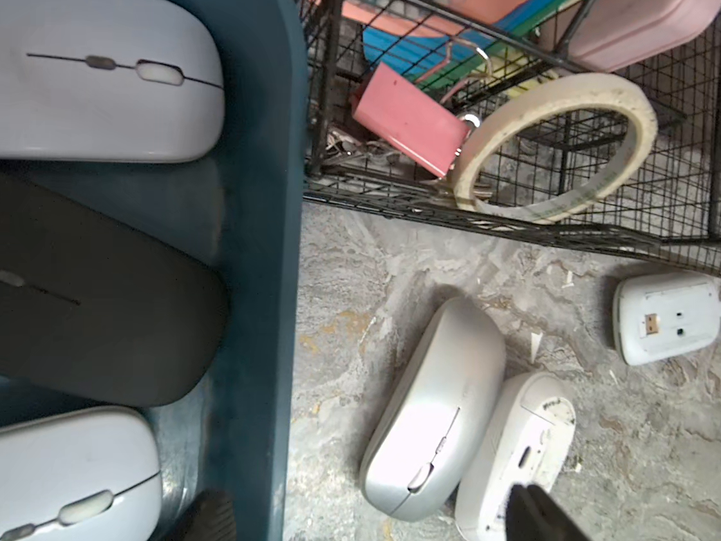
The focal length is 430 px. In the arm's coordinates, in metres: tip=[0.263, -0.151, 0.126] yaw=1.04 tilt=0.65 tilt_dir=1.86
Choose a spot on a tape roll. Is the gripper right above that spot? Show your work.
Tape roll: at (584, 91)
Spot straight below the gripper: (299, 425)
Offset right in the picture ≈ 0.107 m
Offset up in the picture ≈ 0.109 m
Picture right, in the arm's axes = (cos(yaw), sin(yaw)) = (cos(1.04), sin(1.04)) = (0.506, 0.862)
Picture up, in the arm's axes = (-sin(yaw), cos(yaw)) = (-0.862, 0.506)
Move = offset right × picture right + offset up × picture up = 0.107 × (0.506, 0.862) + 0.109 × (-0.862, 0.506) = (-0.040, 0.147) m
New position = tip + move = (0.263, -0.151) + (-0.040, 0.147) = (0.223, -0.004) m
Length of the move = √((-0.040)² + 0.147²) = 0.152 m
Lined up (within 0.02 m)? 0.152 ≥ 0.02, so no
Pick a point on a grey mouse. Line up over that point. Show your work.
Grey mouse: at (438, 413)
Spot straight below the gripper: (299, 425)
Offset right in the picture ≈ 0.084 m
Offset up in the picture ≈ -0.023 m, ignoring height (the point only appears above the landing spot because of the viewpoint)
Picture right, in the arm's axes = (cos(yaw), sin(yaw)) = (cos(1.04), sin(1.04)) = (0.506, 0.862)
Picture up, in the arm's axes = (-sin(yaw), cos(yaw)) = (-0.862, 0.506)
Move = offset right × picture right + offset up × picture up = 0.084 × (0.506, 0.862) + (-0.023) × (-0.862, 0.506) = (0.062, 0.061) m
New position = tip + move = (0.263, -0.151) + (0.062, 0.061) = (0.325, -0.090) m
Length of the move = √(0.062² + 0.061²) = 0.087 m
Lined up already (within 0.02 m)? 0.087 ≥ 0.02, so no
